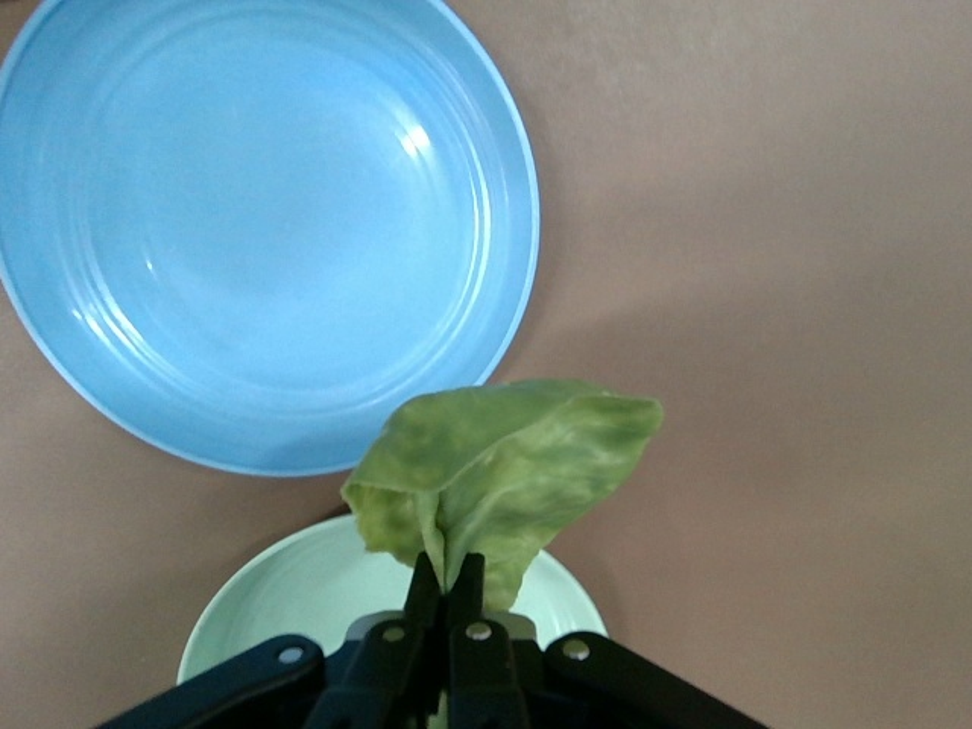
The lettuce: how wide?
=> The lettuce is roughly 0.068 m across.
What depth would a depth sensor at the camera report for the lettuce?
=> Looking through the camera, the lettuce is about 0.153 m away.
